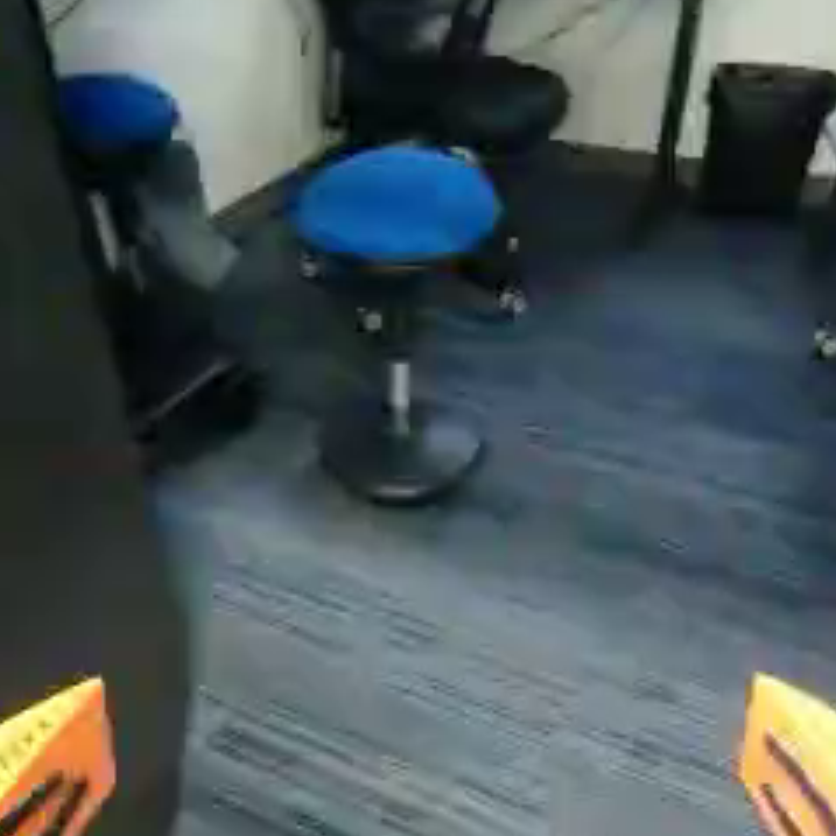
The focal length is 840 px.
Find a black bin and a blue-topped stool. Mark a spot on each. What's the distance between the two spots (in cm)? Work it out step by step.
Black bin: at (767, 110), depth ≈ 244.5 cm
Blue-topped stool: at (386, 215), depth ≈ 130.5 cm
Difference in the image plane ≈ 129.4 cm
Depth difference = 244.5 - 130.5 = 114.0 cm
Total distance = √(difference in the image plane² + depth difference²) = √(129.4² + 114.0²) = 172.5 cm
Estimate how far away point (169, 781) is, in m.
1.102
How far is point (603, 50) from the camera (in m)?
2.828
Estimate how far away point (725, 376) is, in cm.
194.1
